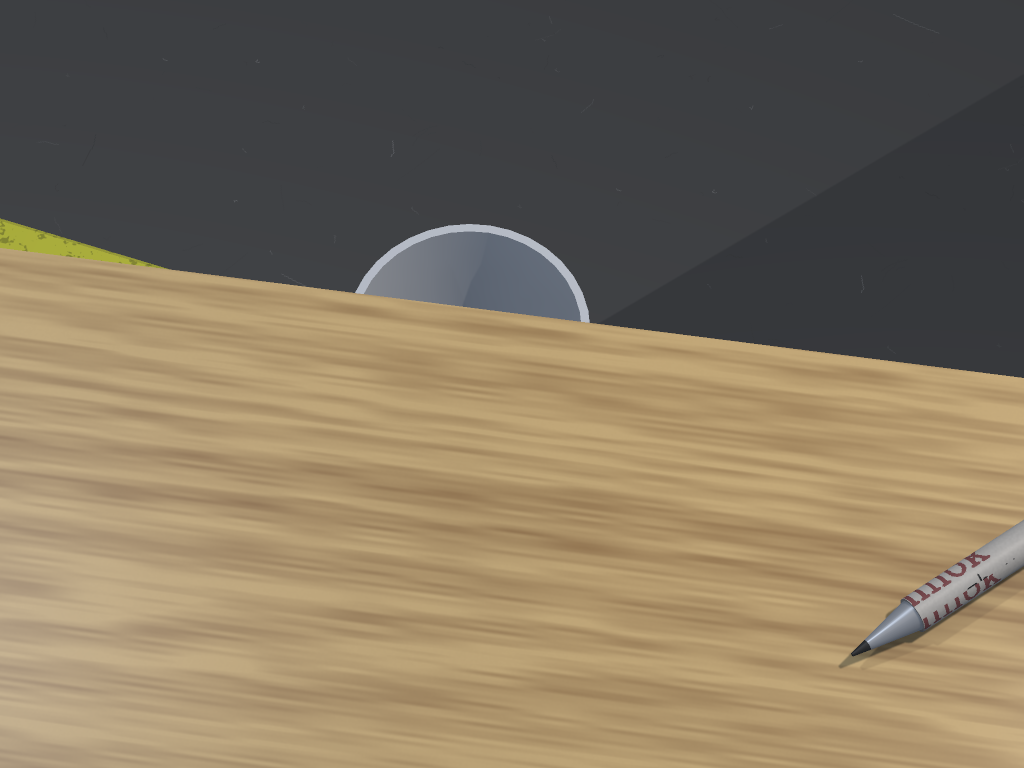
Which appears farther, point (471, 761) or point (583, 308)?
point (583, 308)

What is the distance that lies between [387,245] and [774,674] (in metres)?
1.109

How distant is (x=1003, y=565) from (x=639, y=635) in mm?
98

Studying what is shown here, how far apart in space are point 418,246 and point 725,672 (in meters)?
0.285

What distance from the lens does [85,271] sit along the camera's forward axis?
0.723 m

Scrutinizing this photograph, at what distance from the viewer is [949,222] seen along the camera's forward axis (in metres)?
1.757

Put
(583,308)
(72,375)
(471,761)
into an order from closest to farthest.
1. (471,761)
2. (72,375)
3. (583,308)

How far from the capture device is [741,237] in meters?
1.753

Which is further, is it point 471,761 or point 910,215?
point 910,215

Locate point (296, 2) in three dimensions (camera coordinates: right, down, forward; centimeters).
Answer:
(-15.6, -27.7, 184.4)

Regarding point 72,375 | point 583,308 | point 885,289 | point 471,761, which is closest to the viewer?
point 471,761

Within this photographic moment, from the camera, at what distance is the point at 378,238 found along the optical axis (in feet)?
5.756

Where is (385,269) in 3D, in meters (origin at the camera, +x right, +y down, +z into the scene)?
(-0.045, -0.041, 0.903)

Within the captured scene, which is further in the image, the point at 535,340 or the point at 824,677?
the point at 535,340

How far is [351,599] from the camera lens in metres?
0.677

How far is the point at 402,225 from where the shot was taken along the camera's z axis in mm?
1759

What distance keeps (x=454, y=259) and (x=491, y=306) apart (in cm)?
3.1

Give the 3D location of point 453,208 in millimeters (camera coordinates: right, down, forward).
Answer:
(-41, -122, 1765)

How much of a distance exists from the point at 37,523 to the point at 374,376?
100mm

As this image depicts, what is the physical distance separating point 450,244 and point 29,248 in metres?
0.198

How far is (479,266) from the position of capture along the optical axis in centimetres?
92.3

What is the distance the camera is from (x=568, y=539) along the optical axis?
0.685 m

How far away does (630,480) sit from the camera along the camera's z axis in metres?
0.692
